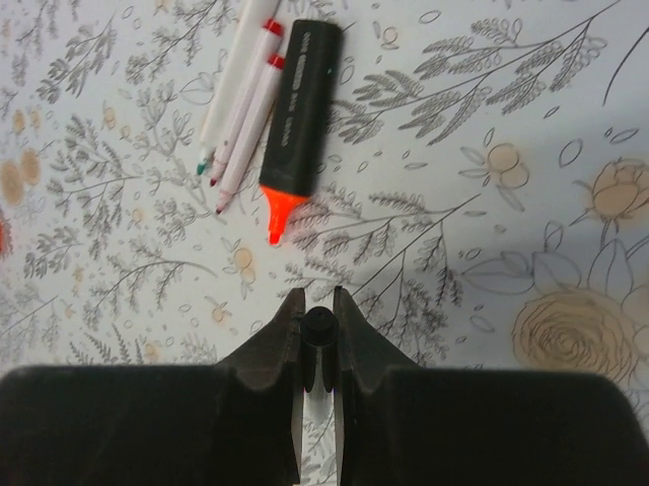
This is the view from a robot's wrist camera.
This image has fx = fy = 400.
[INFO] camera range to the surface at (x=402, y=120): 163 millimeters
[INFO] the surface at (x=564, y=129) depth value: 135 millimeters
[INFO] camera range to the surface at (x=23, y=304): 369 millimeters
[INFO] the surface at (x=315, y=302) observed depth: 199 millimeters
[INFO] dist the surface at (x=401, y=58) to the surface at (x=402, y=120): 25 millimeters
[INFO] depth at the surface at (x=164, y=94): 231 millimeters
